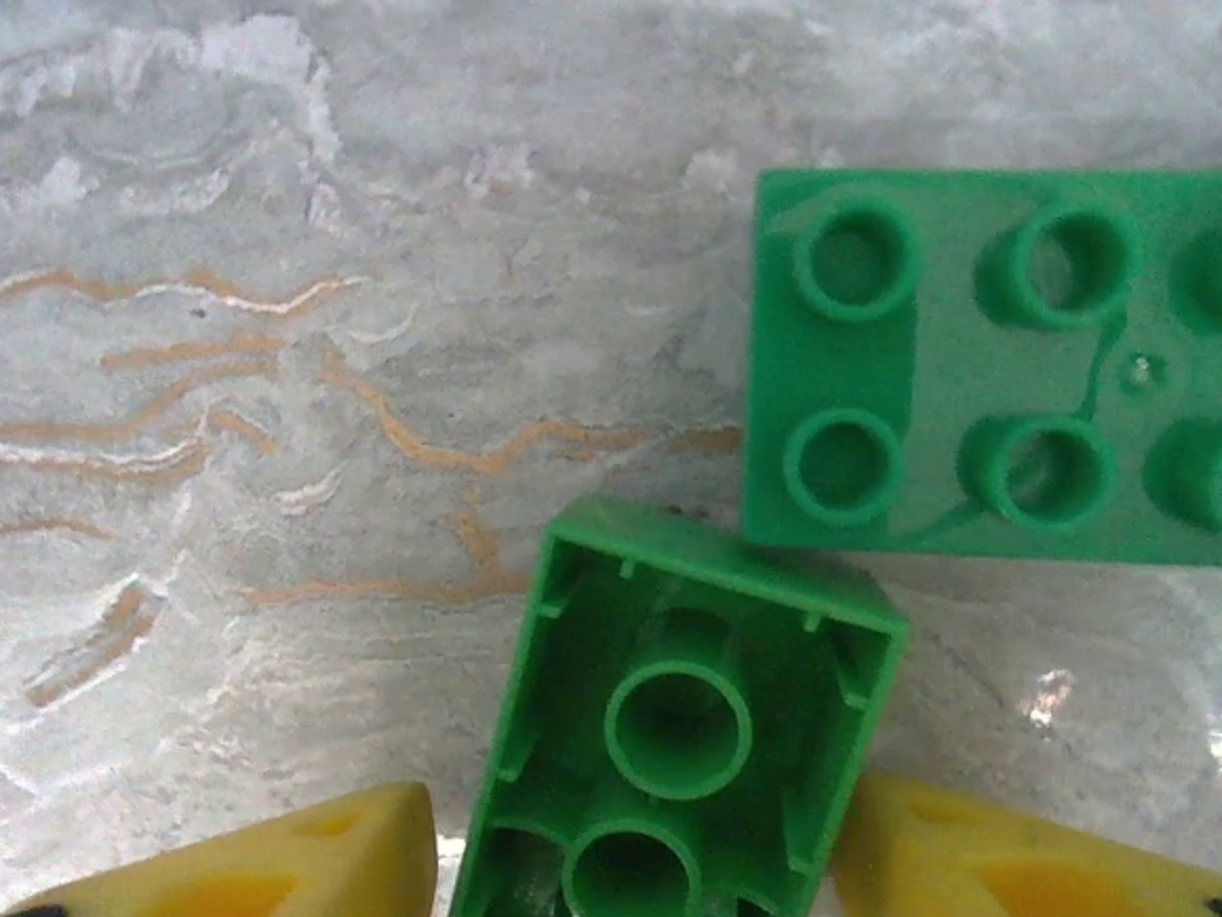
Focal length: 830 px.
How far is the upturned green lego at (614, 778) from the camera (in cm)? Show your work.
Physical size ≈ 3.1 cm
Edge pixels: (495, 747), (833, 836)
Apparent size = √((833 − 495)² + (836 − 747)²) = 350 px
Depth = focal length × physical size ÷ apparent size = 830 × 3.1 ÷ 350 = 7.4 cm
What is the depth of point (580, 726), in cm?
8.6
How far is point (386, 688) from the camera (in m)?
0.099
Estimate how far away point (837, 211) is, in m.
0.063
